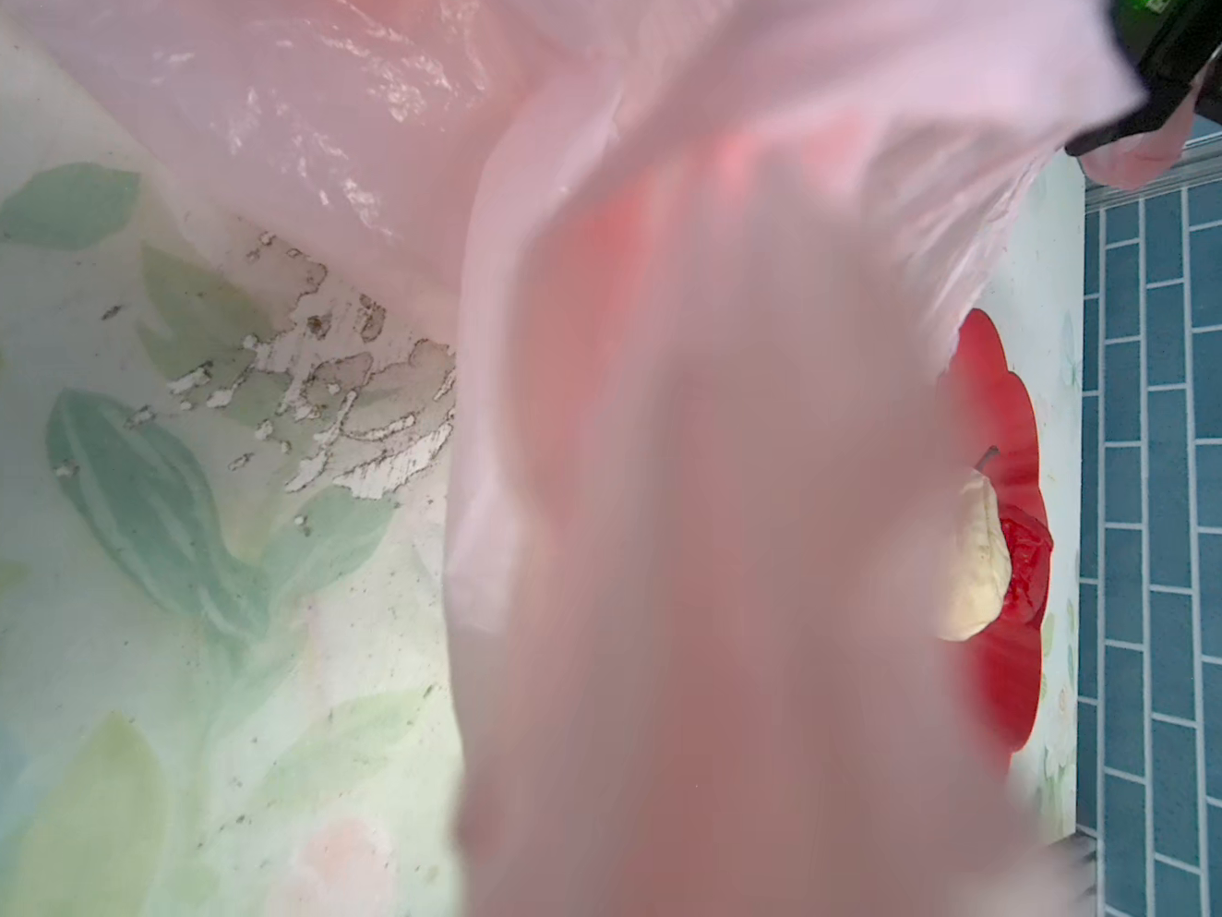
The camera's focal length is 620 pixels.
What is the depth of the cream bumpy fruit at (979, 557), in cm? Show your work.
Actual span ≈ 7.7 cm
Edge pixels: (957, 641), (996, 497)
Span in the image = √((996 - 957)² + (641 - 497)²) = 149 px
Depth = focal length × actual span / span in the image = 620 × 7.7 / 149 = 32.0 cm
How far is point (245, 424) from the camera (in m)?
0.154
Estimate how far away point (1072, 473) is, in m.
0.695
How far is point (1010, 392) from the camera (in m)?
0.394
